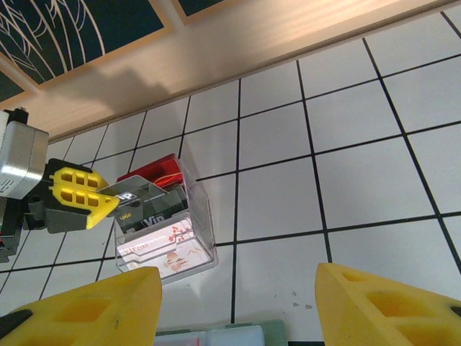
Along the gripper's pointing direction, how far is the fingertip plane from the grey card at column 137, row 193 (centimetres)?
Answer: 19
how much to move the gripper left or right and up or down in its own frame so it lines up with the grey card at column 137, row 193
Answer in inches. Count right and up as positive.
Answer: -4, -3
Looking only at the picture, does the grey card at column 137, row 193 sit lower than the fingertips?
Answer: no
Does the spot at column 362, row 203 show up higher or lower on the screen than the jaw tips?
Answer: higher
